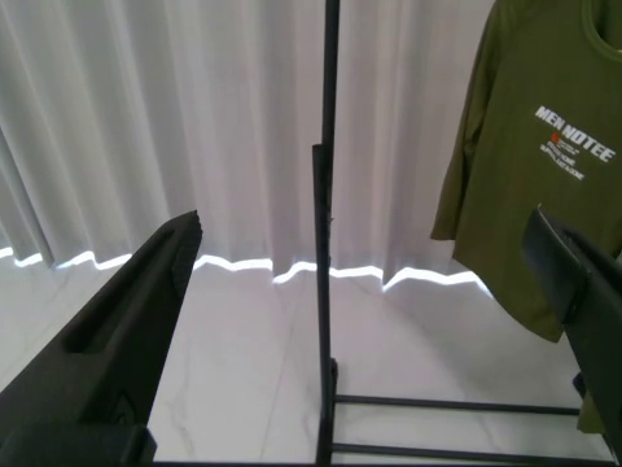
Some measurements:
Q1. Estimate depth: the point at (305,409).
(A) 0.66 m (B) 0.23 m (C) 1.13 m (D) 0.39 m
A1. C

Q2. Compute the depth of the point at (478,188) in camera coordinates.
(A) 0.48 m (B) 0.16 m (C) 0.81 m (D) 0.28 m
A2. C

Q3. Is the point at (109,170) out past 0.7 m from the camera?
(A) Yes (B) No
A3. A

Q4. Estimate, in the real 3D scene, the distance from the point at (469,278) to the point at (478,188).
(A) 0.82 m (B) 1.72 m
A4. A

